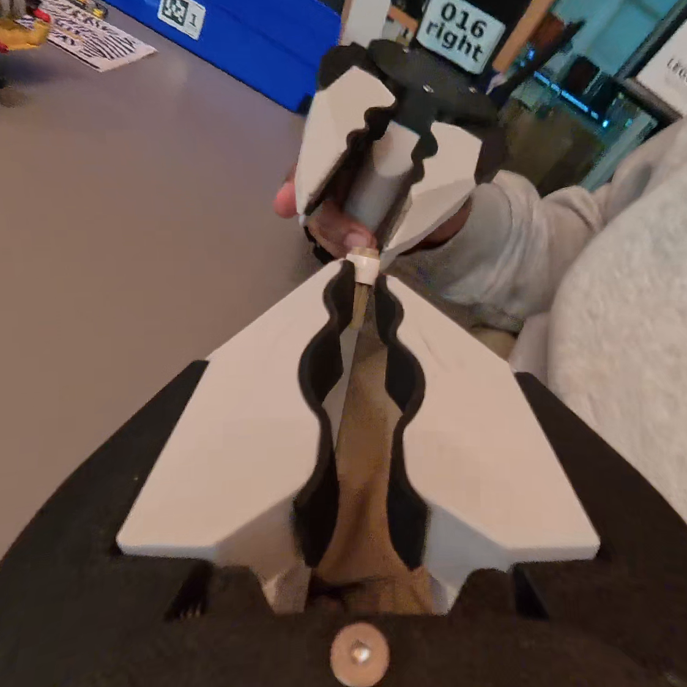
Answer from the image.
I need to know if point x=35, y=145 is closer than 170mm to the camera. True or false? False.
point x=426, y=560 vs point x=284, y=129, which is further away point x=284, y=129
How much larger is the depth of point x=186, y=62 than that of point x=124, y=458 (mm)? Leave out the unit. 382
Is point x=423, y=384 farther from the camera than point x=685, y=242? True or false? False.
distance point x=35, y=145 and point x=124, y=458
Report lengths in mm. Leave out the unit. 254
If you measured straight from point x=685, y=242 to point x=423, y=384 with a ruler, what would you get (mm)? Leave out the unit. 218
